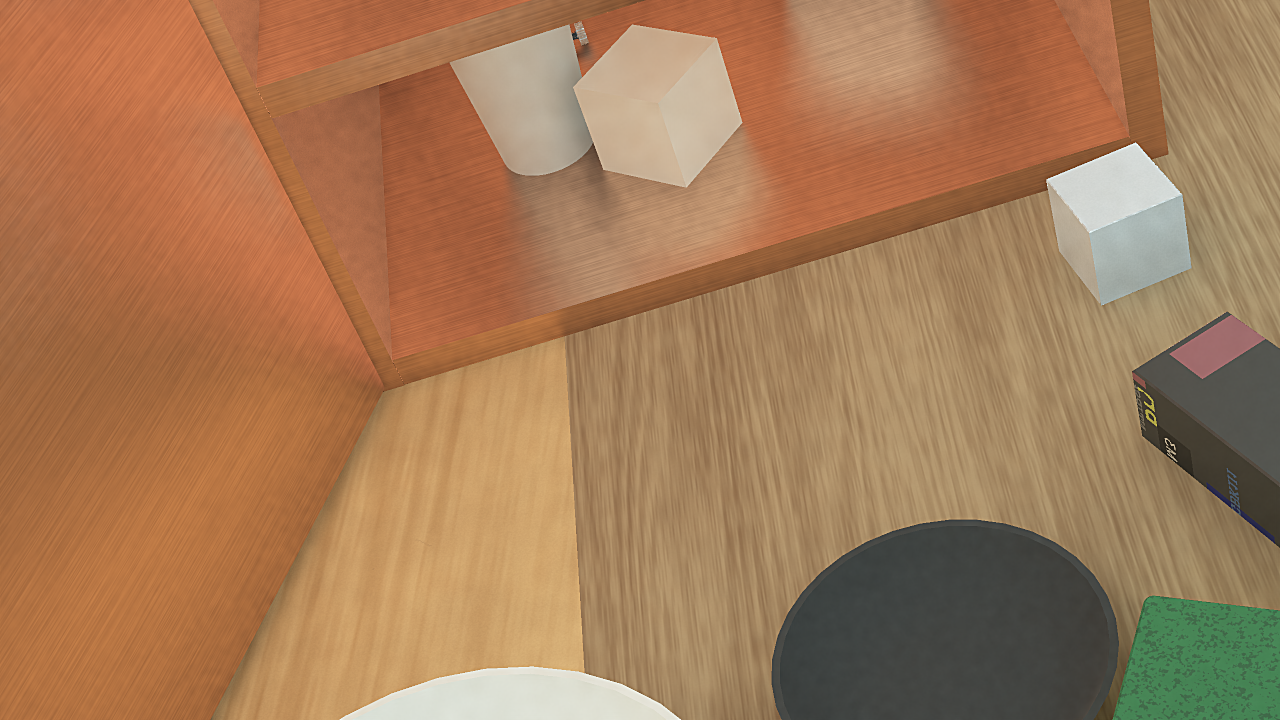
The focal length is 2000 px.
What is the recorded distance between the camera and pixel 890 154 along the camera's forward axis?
911mm

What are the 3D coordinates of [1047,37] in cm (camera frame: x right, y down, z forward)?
(19.2, -15.2, 94.2)

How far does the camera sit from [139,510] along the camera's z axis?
74.9 cm

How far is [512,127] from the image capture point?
3.125ft

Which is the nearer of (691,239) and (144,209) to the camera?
(144,209)

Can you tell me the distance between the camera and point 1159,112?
2.843 ft

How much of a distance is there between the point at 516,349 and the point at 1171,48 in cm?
33.6

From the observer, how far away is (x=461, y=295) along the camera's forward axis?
92.3cm

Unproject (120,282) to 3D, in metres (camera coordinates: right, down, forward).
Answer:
(-0.191, -0.029, 0.737)

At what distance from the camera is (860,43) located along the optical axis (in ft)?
3.216

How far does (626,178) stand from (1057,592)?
1.103ft

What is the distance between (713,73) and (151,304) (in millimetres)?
303

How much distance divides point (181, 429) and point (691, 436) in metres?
0.209

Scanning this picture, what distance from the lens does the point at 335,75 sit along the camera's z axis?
804 mm

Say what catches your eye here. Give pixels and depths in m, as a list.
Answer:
- block (1119, 223): 0.800 m

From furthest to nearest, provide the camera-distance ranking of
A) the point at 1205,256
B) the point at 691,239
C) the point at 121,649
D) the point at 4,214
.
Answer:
the point at 691,239 > the point at 1205,256 > the point at 121,649 > the point at 4,214

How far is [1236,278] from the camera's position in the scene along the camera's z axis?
0.815m

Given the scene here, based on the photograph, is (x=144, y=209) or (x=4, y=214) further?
(x=144, y=209)
